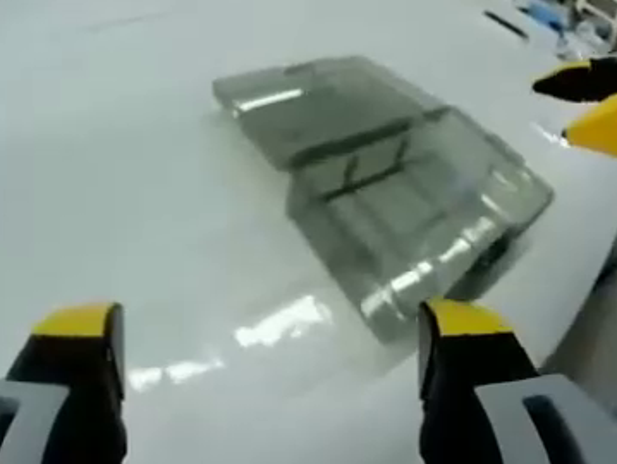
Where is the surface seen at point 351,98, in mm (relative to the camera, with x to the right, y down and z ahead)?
(39, -114, 300)

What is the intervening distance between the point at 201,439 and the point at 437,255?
0.183 m

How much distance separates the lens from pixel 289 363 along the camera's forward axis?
0.609 ft

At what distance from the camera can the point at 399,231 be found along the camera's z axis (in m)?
0.249

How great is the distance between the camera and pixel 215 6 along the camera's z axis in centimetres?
44.5

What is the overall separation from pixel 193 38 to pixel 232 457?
417mm

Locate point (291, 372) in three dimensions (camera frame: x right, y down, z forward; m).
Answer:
(-0.007, 0.074, 0.183)

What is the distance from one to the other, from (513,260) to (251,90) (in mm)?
249

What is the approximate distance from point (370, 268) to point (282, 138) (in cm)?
11.1

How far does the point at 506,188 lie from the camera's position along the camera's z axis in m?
0.258

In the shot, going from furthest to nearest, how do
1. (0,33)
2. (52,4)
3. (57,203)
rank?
(52,4), (0,33), (57,203)

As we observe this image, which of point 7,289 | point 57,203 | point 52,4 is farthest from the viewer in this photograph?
point 52,4

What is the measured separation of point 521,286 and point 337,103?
0.685 feet

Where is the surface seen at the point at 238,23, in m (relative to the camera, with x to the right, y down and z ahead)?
(-0.090, -0.271, 0.415)

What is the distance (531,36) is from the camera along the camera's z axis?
24.58 inches

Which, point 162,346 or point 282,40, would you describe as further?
point 282,40

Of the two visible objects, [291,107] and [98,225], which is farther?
[291,107]

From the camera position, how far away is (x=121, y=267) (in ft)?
0.651

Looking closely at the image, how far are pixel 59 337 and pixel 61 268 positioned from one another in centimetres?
13.8

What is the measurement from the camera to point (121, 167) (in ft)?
0.795

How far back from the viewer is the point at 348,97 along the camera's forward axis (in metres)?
0.301

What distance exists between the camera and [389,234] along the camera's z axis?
0.246 meters

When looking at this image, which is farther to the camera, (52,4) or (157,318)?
(52,4)
